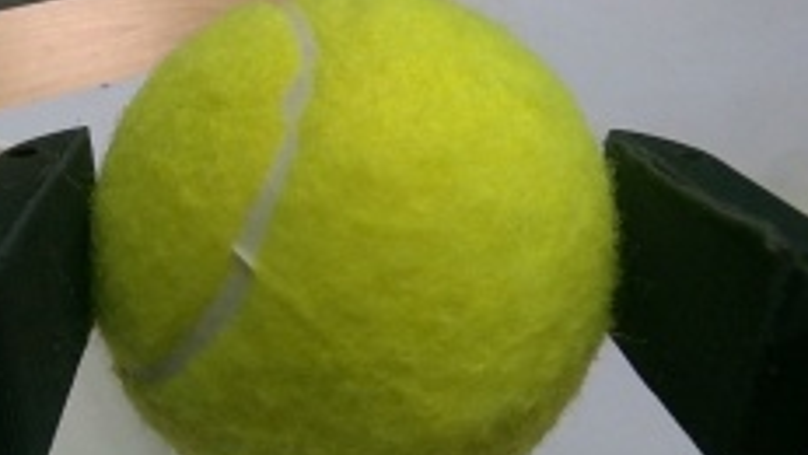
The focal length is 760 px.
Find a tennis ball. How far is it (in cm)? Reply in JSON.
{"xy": [355, 222], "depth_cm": 7.9}
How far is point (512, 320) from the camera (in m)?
0.083
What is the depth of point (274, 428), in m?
0.086
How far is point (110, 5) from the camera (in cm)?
45.1
